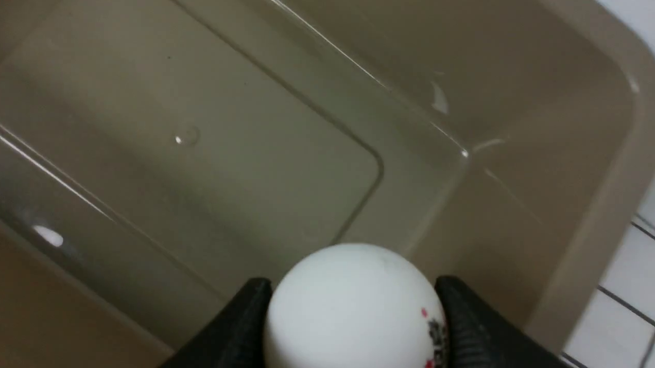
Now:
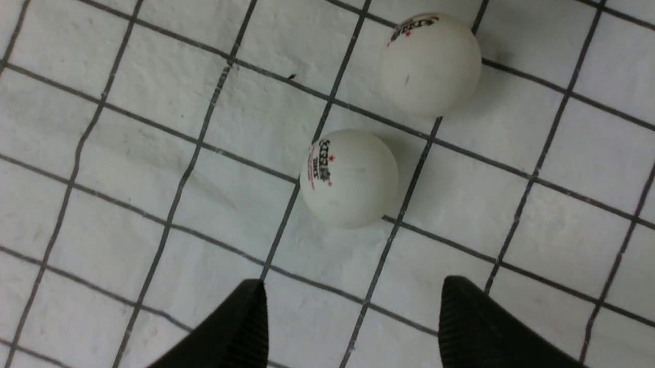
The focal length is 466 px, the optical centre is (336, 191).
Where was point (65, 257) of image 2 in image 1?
out of view
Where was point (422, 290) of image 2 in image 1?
out of view
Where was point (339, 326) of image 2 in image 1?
out of view
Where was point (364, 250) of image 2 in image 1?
out of view
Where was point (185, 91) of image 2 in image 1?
out of view
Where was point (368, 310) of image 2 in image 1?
out of view
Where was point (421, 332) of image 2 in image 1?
out of view
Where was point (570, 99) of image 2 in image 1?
out of view
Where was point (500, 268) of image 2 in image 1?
out of view
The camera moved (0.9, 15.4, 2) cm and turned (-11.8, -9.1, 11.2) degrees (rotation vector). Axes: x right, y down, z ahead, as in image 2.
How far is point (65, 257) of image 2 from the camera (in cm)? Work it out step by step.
Match in image 1: out of view, so can't triangulate
Depth by eye ≈ 21.2 cm
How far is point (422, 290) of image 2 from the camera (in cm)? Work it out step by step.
Match in image 1: out of view, so can't triangulate
Depth by eye ≈ 21.0 cm
